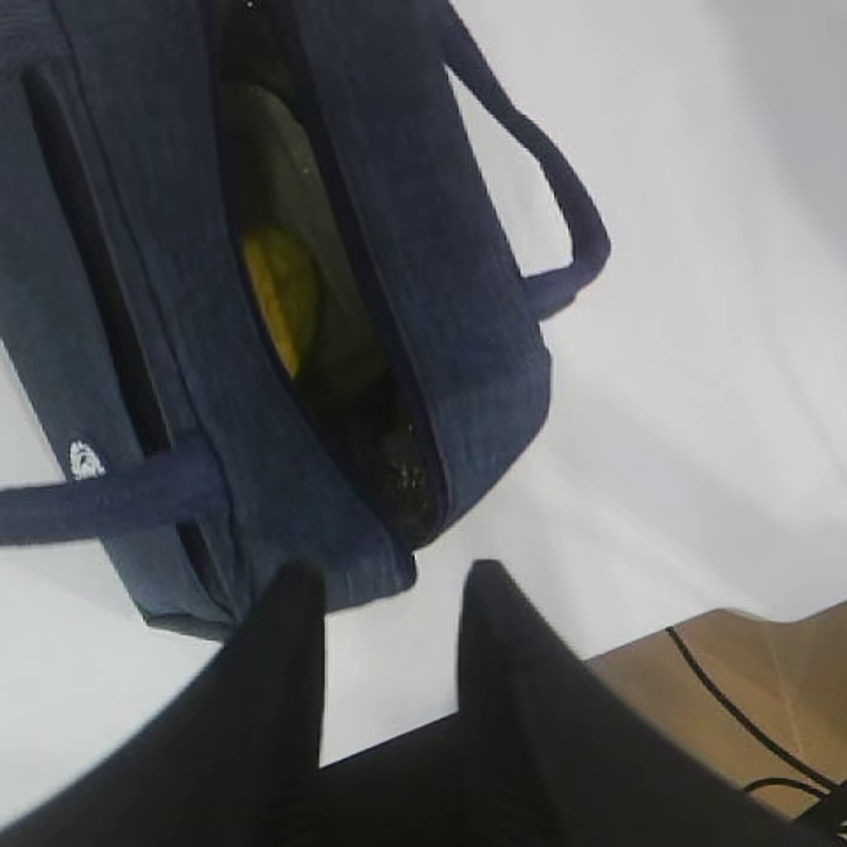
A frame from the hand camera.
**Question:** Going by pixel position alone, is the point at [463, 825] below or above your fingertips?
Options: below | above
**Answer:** below

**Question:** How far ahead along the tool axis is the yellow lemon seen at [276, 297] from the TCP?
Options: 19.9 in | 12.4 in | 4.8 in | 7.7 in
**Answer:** 7.7 in

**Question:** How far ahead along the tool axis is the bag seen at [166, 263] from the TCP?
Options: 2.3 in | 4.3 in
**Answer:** 4.3 in

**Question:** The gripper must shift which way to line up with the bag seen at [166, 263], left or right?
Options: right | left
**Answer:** left

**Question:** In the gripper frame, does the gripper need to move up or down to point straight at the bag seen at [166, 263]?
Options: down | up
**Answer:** up

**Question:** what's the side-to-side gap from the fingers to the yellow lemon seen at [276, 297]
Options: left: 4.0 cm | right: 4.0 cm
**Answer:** left: 4.0 cm

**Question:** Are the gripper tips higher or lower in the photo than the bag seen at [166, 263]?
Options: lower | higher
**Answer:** lower

